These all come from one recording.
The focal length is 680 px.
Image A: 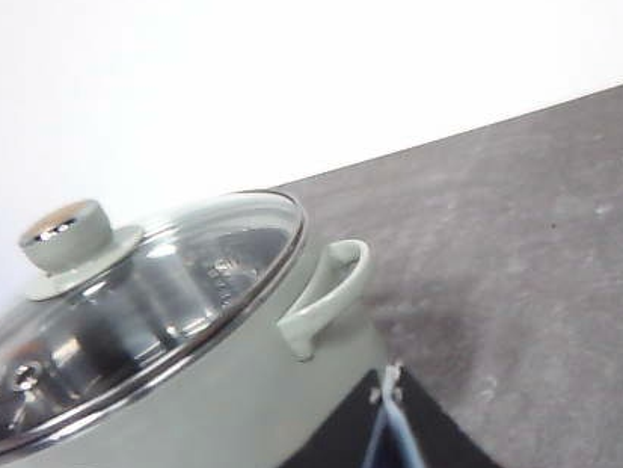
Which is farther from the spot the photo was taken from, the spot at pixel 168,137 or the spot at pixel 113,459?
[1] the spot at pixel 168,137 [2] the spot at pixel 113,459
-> 1
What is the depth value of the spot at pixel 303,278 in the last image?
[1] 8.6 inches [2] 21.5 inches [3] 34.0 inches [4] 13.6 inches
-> 4
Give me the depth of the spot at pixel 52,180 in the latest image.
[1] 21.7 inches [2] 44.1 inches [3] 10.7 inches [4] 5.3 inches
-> 2
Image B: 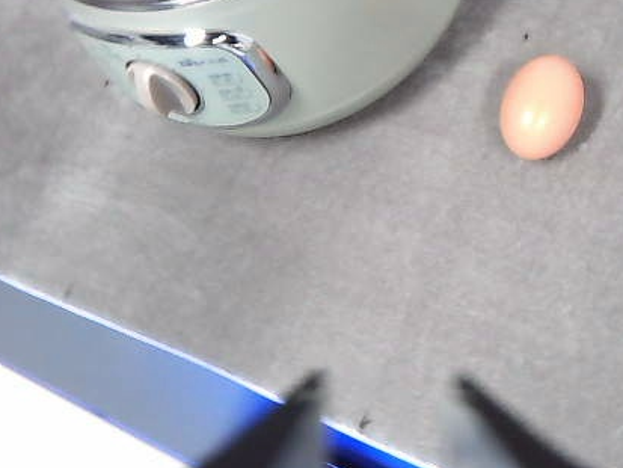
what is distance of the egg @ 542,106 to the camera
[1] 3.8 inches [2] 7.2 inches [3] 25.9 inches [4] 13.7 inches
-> 4
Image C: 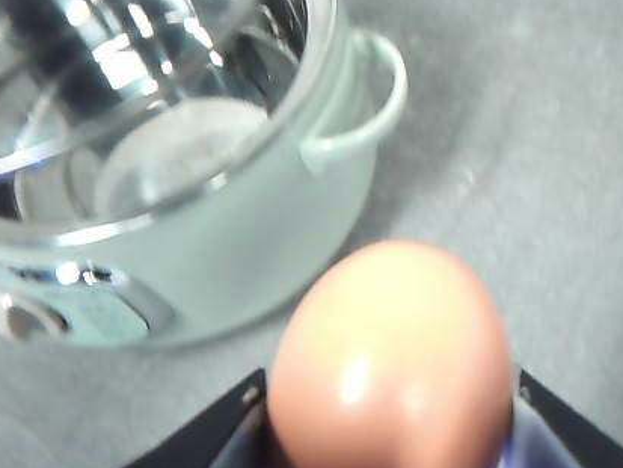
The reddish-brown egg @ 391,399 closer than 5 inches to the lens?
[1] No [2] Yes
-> 2
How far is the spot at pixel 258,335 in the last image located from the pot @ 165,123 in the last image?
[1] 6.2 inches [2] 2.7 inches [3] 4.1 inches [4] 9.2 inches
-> 1
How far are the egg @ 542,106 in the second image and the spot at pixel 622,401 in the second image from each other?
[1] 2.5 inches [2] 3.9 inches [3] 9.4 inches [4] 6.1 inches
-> 4
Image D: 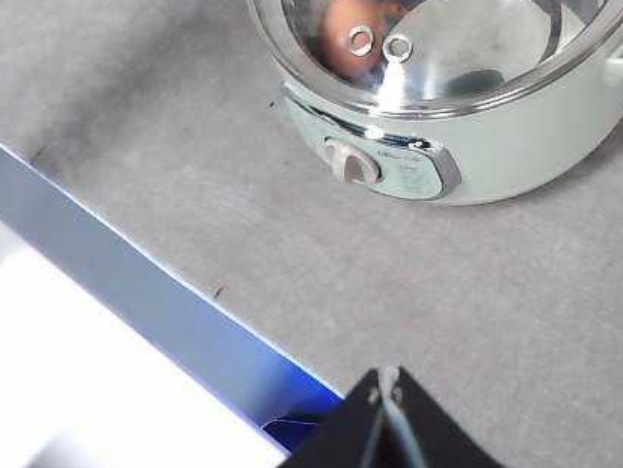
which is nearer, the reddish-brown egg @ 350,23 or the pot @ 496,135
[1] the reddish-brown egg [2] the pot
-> 2
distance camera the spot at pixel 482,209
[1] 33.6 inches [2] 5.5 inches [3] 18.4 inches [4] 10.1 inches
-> 3
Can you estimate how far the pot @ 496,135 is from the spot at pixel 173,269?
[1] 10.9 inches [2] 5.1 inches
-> 1
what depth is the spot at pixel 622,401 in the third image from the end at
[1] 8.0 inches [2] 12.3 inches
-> 2
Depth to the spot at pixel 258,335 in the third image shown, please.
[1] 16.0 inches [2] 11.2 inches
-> 1
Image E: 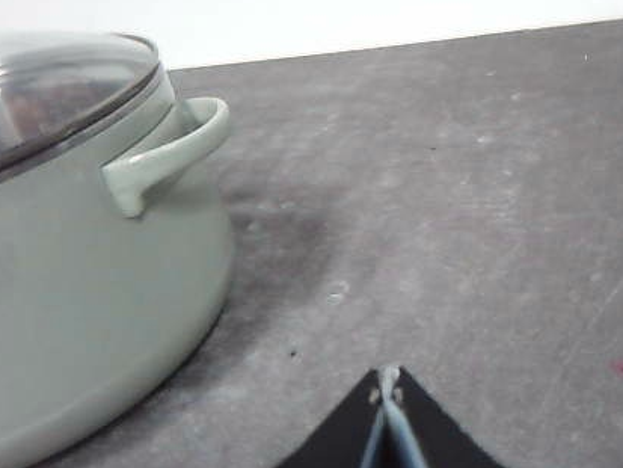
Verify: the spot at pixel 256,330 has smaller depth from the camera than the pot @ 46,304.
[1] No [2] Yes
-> 1
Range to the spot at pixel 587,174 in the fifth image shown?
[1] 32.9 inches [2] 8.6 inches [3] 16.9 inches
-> 3
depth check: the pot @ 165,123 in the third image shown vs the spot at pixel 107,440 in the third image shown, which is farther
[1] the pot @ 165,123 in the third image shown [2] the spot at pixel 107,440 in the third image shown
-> 1
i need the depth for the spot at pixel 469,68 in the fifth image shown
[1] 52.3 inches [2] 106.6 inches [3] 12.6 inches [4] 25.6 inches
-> 4
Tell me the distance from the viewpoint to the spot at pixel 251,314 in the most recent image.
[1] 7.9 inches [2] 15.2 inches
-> 2
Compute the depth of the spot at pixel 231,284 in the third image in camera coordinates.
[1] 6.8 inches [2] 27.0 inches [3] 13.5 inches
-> 3
